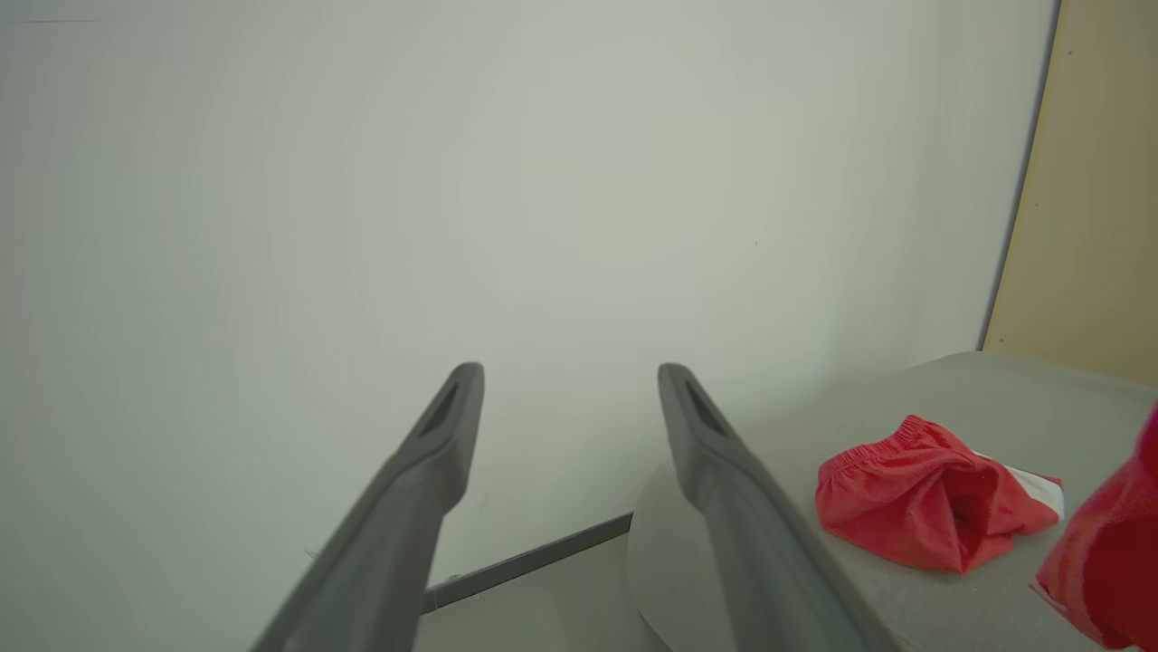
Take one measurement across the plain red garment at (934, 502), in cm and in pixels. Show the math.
Real size: about 18.1 cm
Endpoints: (836, 455), (1012, 539)
Size in the image = sqrt((1012 - 836)^2 + (539 - 455)^2) = 195 px
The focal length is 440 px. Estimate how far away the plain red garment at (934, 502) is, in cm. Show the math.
Depth = focal length * real size / size in the image = 440 * 18.1 / 195 = 40.8 cm
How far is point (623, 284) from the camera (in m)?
0.832
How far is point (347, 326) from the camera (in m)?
0.625
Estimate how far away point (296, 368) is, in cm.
60.4
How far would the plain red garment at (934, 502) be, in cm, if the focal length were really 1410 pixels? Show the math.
Depth = focal length * real size / size in the image = 1410 * 18.1 / 195 = 130.9 cm
